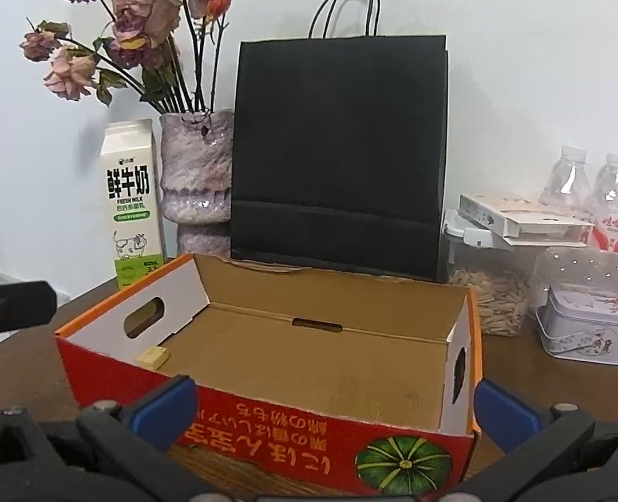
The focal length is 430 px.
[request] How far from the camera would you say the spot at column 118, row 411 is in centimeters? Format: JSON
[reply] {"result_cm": 9.1}
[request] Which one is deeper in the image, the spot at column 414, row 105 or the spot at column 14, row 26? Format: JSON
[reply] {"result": "spot at column 14, row 26"}
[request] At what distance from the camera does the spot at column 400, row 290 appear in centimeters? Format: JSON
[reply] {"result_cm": 42.8}
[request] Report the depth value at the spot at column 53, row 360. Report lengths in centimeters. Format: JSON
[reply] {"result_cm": 39.1}
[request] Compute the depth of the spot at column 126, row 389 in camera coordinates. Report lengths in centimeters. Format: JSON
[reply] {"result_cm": 28.4}
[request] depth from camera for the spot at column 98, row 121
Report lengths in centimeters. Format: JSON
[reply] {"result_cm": 72.1}
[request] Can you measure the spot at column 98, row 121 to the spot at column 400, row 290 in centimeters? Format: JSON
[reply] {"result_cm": 64.9}
